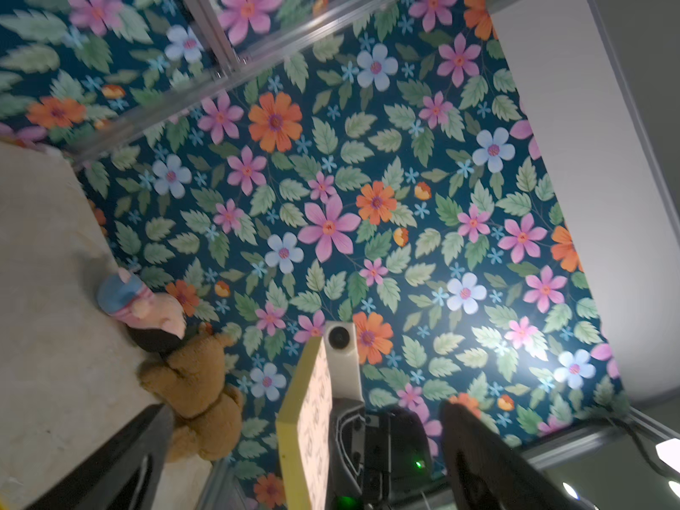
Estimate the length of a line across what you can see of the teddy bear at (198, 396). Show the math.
Real span ≈ 23.7 cm
Opposite edges: (181, 346), (220, 458)
Apparent span = √((220 - 181)² + (458 - 346)²) = 119 px
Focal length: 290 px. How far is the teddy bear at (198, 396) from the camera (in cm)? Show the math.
Depth = focal length · real span / apparent span = 290 · 23.7 / 119 = 57.8 cm
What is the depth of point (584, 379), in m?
0.677
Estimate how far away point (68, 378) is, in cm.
43.1
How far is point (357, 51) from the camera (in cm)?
60.5
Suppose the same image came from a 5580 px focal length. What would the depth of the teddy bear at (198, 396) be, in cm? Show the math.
Depth = focal length · real span / apparent span = 5580 · 23.7 / 119 = 1111.3 cm
